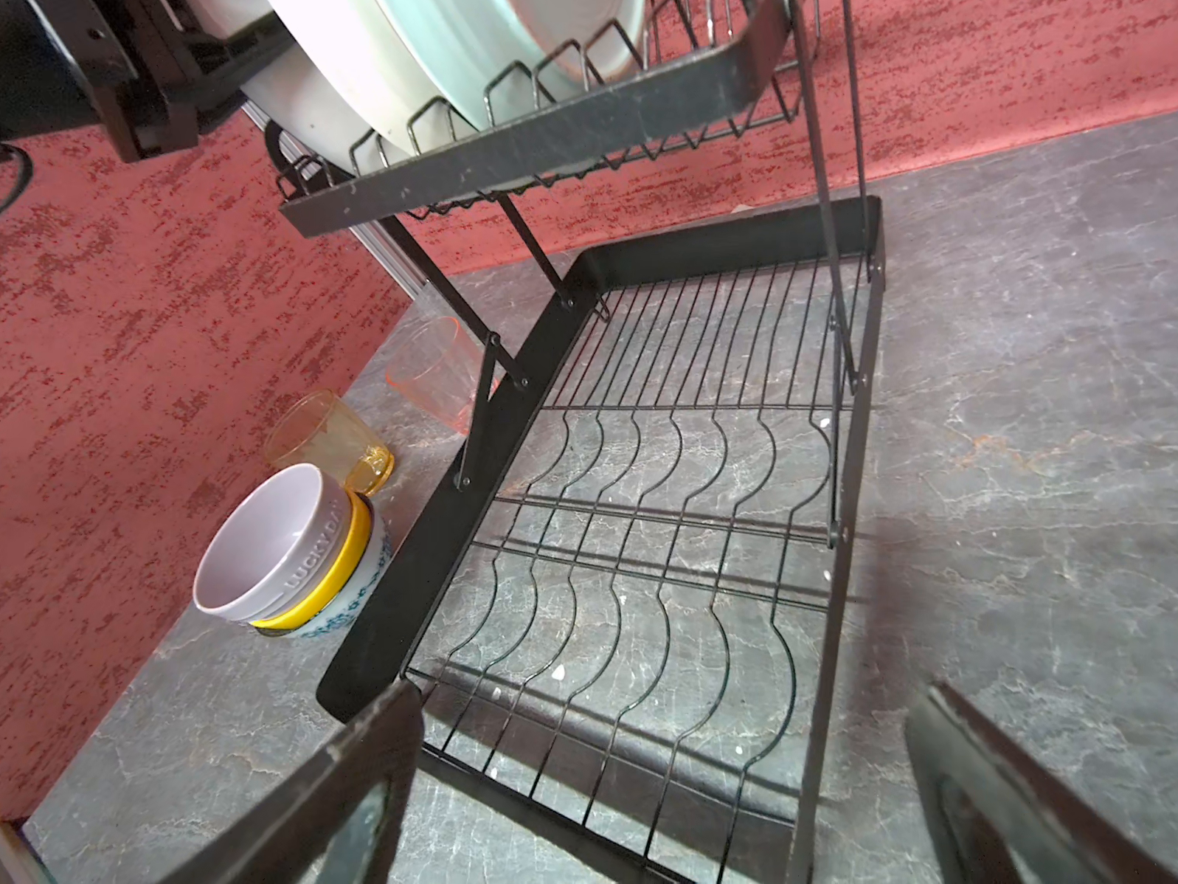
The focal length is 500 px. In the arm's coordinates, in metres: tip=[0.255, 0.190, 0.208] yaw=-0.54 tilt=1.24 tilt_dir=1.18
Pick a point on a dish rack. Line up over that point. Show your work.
Dish rack: at (605, 609)
Going straight down, the gripper lands at: (832, 827)
Offset right in the image ≈ -0.120 m
Offset up in the image ≈ 0.117 m
Image right, in the arm's axes = (cos(yaw), sin(yaw)) = (cos(-0.54), sin(-0.54)) = (0.858, -0.514)
Image up, in the arm's axes = (-sin(yaw), cos(yaw)) = (0.514, 0.858)
Move = offset right * image right + offset up * image up = -0.120 * (0.858, -0.514) + 0.117 * (0.514, 0.858) = (-0.043, 0.162) m
Goal = tip + move = (0.255, 0.190) + (-0.043, 0.162) = (0.212, 0.352) m
Distance to move = sqrt((-0.043)^2 + 0.162^2) = 0.168 m
Lined up before the move (within 0.02 m)? 0.168 >= 0.02, so no
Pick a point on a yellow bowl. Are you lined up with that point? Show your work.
Yellow bowl: at (359, 531)
Going straight down, the gripper lands at: (832, 827)
Offset right in the image ≈ -0.305 m
Offset up in the image ≈ 0.183 m
Image right, in the arm's axes = (cos(yaw), sin(yaw)) = (cos(-0.54), sin(-0.54)) = (0.858, -0.514)
Image up, in the arm's axes = (-sin(yaw), cos(yaw)) = (0.514, 0.858)
Move = offset right * image right + offset up * image up = -0.305 * (0.858, -0.514) + 0.183 * (0.514, 0.858) = (-0.168, 0.314) m
Goal = tip + move = (0.255, 0.190) + (-0.168, 0.314) = (0.087, 0.504) m
Distance to move = sqrt((-0.168)^2 + 0.314^2) = 0.356 m
Lined up (within 0.02 m)? 0.356 >= 0.02, so no
